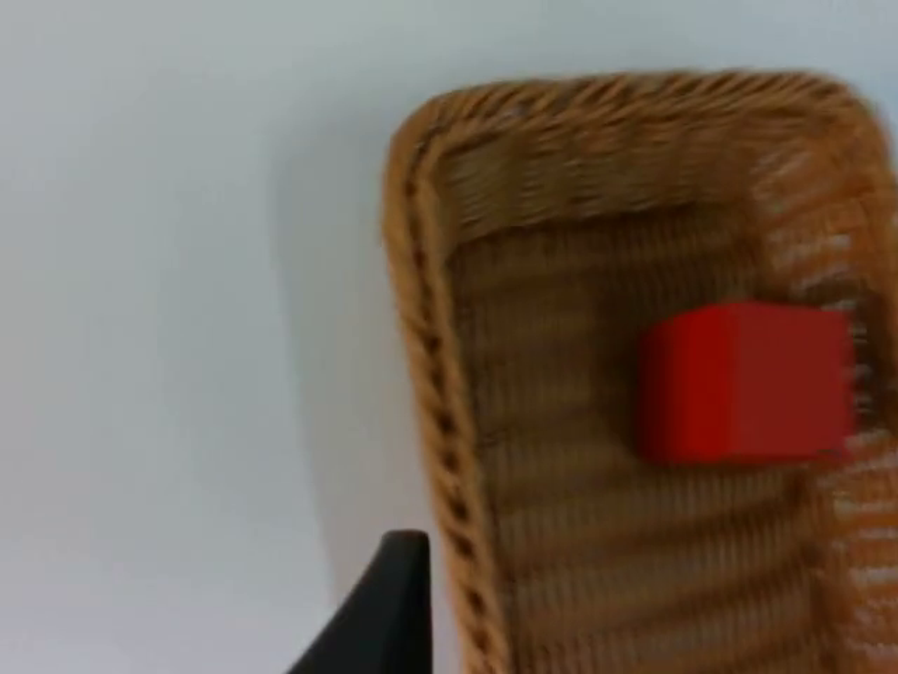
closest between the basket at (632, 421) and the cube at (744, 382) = cube
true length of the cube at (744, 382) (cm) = 7.0
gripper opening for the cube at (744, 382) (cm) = 5.0
